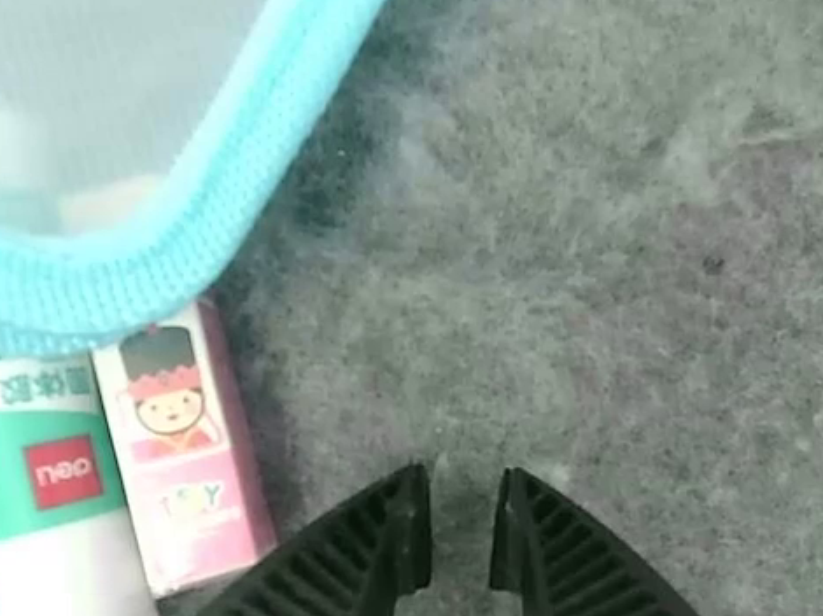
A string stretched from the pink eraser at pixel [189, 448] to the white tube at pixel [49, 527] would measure 2.3cm.
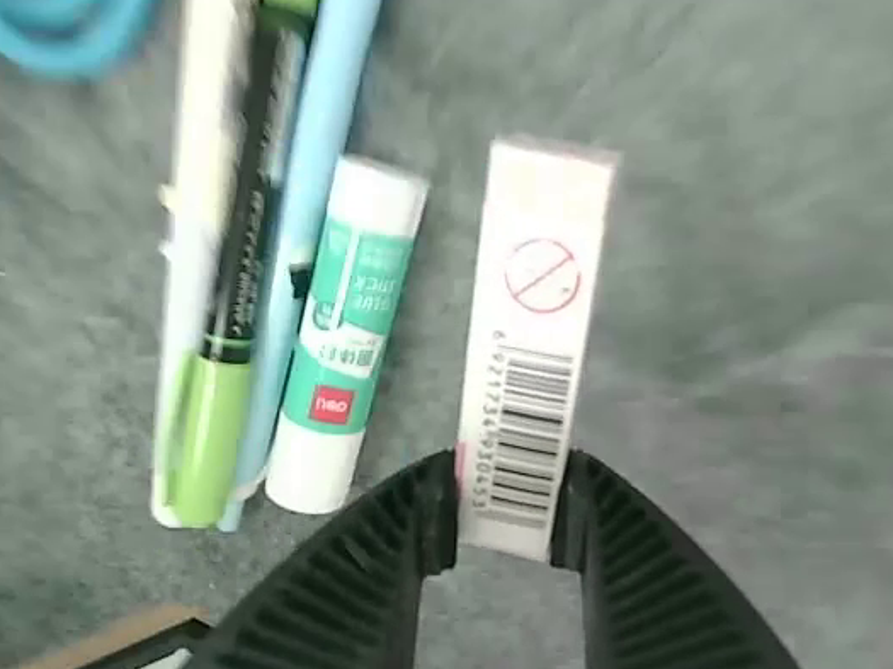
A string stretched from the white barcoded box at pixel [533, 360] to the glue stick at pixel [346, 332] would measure 7.2cm.
